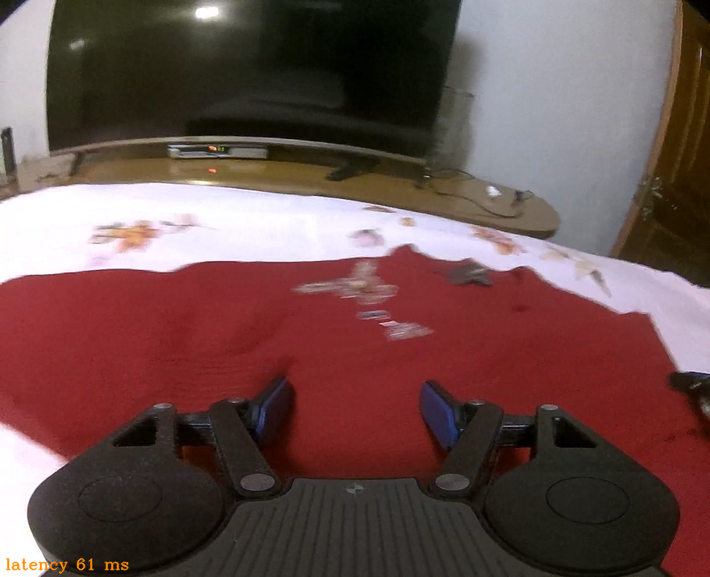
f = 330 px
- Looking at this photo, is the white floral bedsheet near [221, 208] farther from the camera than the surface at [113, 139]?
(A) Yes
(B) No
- B
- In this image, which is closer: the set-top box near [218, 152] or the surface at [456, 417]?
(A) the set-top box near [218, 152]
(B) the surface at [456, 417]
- B
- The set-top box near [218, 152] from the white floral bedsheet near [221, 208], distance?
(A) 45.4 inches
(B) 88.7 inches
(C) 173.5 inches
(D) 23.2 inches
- D
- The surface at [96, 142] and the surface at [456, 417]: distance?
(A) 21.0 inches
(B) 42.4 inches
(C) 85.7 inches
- B
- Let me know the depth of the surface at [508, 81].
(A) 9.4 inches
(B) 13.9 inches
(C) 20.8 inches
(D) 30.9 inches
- D
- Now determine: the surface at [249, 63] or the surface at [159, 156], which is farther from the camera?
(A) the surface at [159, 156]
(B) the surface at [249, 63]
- A
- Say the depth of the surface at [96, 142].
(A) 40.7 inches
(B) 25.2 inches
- B
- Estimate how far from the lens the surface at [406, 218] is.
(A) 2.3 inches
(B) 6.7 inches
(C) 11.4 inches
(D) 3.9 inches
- C
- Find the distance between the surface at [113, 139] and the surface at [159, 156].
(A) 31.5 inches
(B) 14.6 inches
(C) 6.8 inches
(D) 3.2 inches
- C
